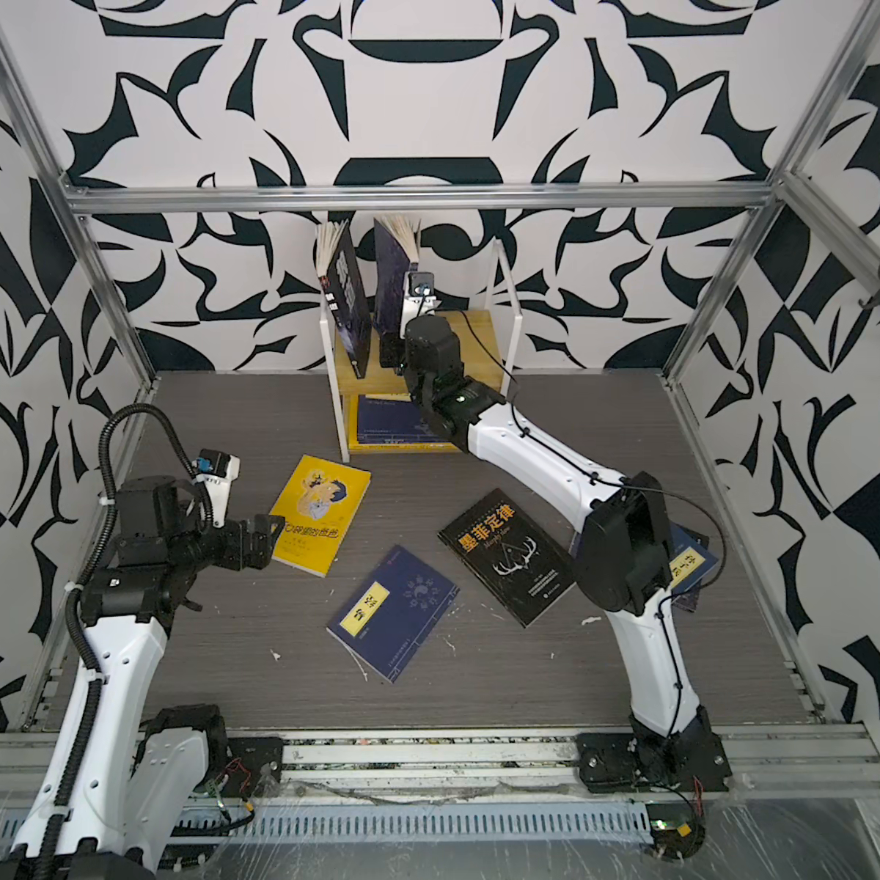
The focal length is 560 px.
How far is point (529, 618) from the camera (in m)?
0.877
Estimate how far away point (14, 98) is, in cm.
82.1
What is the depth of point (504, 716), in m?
0.800
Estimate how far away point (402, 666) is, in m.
0.840
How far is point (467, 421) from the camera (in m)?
0.665
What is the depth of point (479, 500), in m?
1.008
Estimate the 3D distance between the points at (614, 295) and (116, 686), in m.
1.095
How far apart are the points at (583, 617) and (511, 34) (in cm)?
87.8
